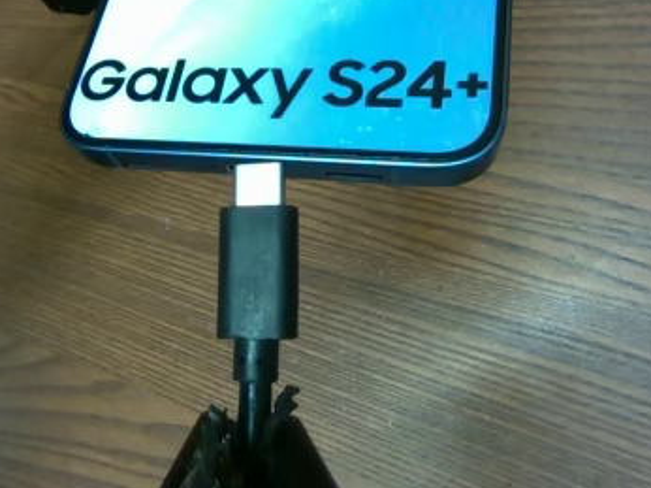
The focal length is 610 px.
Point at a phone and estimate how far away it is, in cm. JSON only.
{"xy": [298, 46], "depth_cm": 10.3}
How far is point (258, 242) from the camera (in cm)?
9.3
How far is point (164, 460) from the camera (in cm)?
32.1
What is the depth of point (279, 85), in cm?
10.0
